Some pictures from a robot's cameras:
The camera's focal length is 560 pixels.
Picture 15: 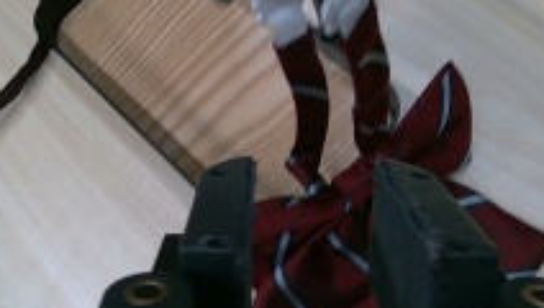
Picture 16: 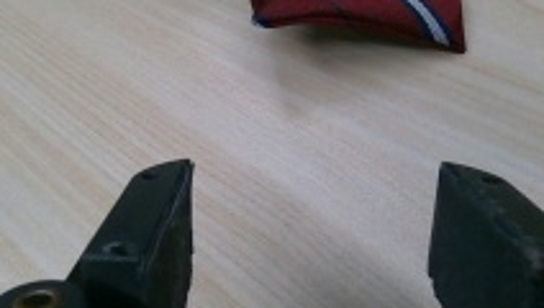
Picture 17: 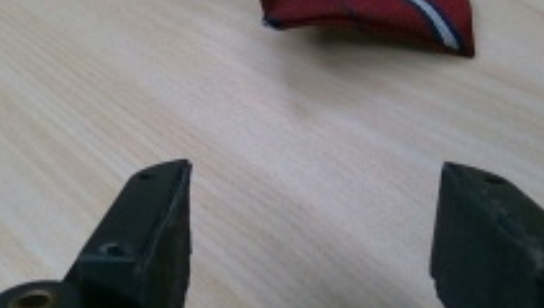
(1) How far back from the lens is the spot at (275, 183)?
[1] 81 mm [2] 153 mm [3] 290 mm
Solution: [2]
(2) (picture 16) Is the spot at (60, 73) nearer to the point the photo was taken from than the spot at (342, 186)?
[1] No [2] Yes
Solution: [1]
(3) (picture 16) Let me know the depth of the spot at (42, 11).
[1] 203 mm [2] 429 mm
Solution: [1]
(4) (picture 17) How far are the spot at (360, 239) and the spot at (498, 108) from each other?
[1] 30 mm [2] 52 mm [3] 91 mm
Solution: [2]
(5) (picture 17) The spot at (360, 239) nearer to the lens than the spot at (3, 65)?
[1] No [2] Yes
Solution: [2]
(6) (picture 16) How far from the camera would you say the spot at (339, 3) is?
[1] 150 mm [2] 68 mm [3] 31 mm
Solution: [1]
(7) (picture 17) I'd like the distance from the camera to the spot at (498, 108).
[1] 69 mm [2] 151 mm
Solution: [2]
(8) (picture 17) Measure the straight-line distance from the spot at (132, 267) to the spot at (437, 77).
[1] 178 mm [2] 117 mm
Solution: [2]
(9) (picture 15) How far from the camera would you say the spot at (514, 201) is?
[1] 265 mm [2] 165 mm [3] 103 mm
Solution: [1]
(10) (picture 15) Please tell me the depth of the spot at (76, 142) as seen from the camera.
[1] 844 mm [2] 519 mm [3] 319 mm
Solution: [3]
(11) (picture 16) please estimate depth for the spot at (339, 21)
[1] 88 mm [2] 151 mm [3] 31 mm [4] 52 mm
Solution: [2]
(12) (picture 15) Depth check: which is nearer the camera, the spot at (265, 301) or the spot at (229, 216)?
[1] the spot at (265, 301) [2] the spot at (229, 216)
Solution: [2]
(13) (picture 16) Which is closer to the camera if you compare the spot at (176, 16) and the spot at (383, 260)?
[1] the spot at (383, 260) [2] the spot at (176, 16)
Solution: [1]
